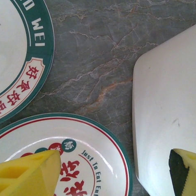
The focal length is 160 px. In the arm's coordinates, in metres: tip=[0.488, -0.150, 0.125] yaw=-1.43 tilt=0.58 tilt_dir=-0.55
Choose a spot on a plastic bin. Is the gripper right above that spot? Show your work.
Plastic bin: pixel (187, 89)
Where the gripper would land: (82, 128)
Offset right in the image ≈ 0.067 m
Offset up in the image ≈ 0.039 m
Image right, in the arm's axes = (cos(yaw), sin(yaw)) = (cos(-1.43), sin(-1.43)) = (0.140, -0.990)
Image up, in the arm's axes = (-sin(yaw), cos(yaw)) = (0.990, 0.140)
Move = offset right × image right + offset up × image up = 0.067 × (0.140, -0.990) + 0.039 × (0.990, 0.140) = (0.048, -0.061) m
Target = tip + move = (0.488, -0.150) + (0.048, -0.061) = (0.536, -0.211) m
Distance to move = √(0.048² + (-0.061)²) = 0.078 m
Lined up (within 0.02 m)? 0.078 ≥ 0.02, so no
